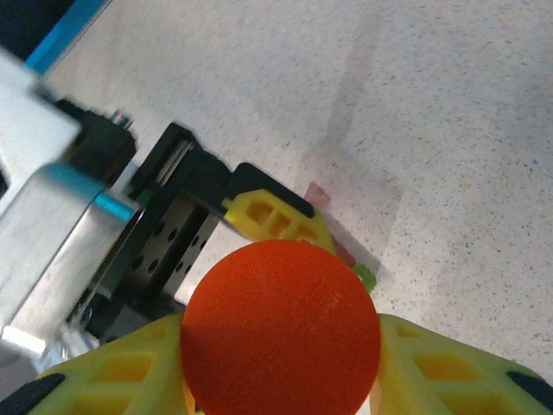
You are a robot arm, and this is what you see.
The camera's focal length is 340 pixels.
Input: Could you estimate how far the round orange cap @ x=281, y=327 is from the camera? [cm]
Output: 7.7
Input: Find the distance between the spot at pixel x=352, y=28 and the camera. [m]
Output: 0.410
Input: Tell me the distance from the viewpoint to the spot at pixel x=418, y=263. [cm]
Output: 34.7
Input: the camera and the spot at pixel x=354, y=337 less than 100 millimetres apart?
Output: yes
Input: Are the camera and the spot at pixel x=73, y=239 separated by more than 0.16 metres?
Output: no
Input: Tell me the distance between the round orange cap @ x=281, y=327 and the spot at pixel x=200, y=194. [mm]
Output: 78
